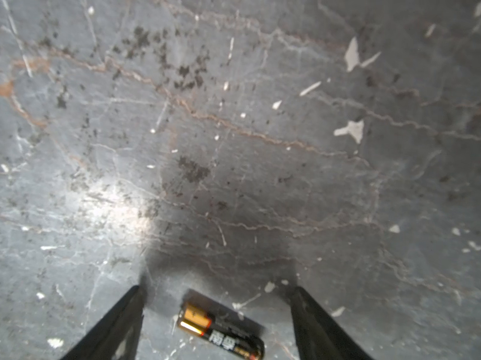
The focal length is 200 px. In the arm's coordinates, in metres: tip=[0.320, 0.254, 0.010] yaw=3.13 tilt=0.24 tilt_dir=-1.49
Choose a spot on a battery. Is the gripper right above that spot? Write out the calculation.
Battery: at (197, 320)
Going straight down, the gripper lands at: (215, 292)
Gap right in the picture ≈ -0.009 m
Gap up in the picture ≈ -0.010 m
Picture right, in the arm's axes = (cos(yaw), sin(yaw)) = (cos(3.13), sin(3.13)) = (-1.000, 0.012)
Picture up, in the arm's axes = (-sin(yaw), cos(yaw)) = (-0.012, -1.000)
Move = gap right × picture right + gap up × picture up = -0.009 × (-1.000, 0.012) + (-0.010) × (-0.012, -1.000) = (0.009, 0.010) m
Target = tip + move = (0.320, 0.254) + (0.009, 0.010) = (0.329, 0.264) m
Distance to move = √(0.009² + 0.010²) = 0.013 m
Lined up (within 0.02 m)? 0.013 < 0.02, so yes
